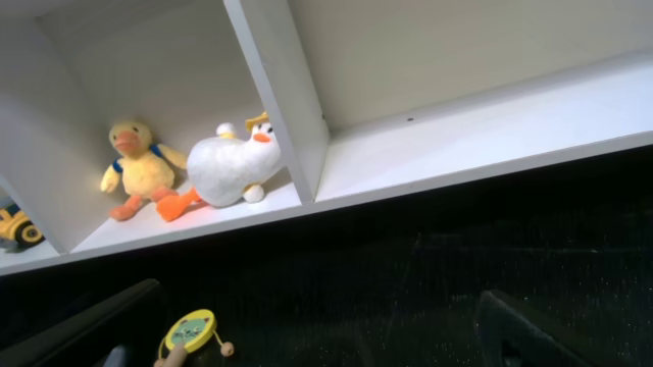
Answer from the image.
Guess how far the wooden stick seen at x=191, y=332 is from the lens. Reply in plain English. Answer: The estimated depth of the wooden stick seen at x=191, y=332 from the camera is 0.323 m.
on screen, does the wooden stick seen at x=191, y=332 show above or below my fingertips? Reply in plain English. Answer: The wooden stick seen at x=191, y=332 appears below the fingertips in the shot.
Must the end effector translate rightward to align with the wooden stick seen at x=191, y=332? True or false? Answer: false
